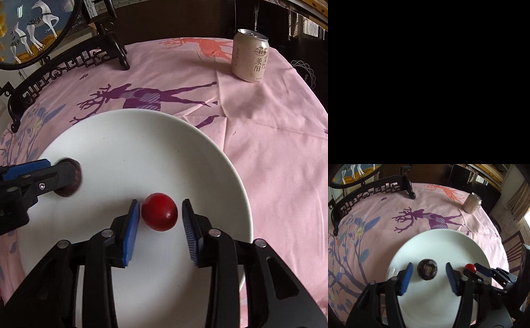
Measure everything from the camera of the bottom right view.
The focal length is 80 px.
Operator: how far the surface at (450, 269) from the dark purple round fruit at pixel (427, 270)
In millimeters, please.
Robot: 51 millimeters
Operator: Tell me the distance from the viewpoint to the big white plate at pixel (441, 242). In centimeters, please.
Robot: 18.3 centimeters
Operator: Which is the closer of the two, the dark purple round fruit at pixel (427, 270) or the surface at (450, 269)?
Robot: The surface at (450, 269)
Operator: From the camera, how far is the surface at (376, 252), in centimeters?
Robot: 15.2 centimeters
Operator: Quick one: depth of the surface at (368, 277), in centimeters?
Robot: 12.4 centimeters
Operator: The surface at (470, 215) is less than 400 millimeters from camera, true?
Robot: Yep
